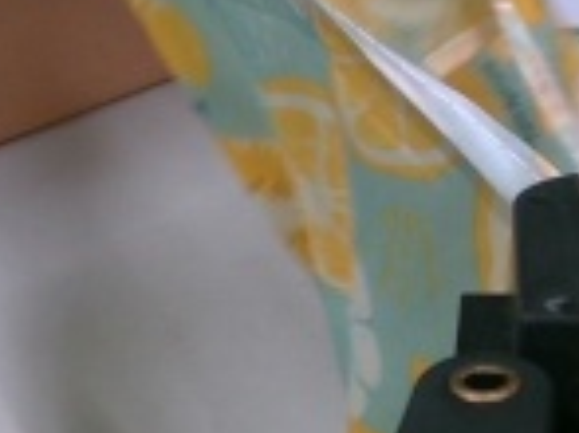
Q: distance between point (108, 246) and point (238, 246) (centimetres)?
4.5cm
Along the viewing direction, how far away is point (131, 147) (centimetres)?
36.4cm
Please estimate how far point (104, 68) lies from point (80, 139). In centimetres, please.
3.0cm
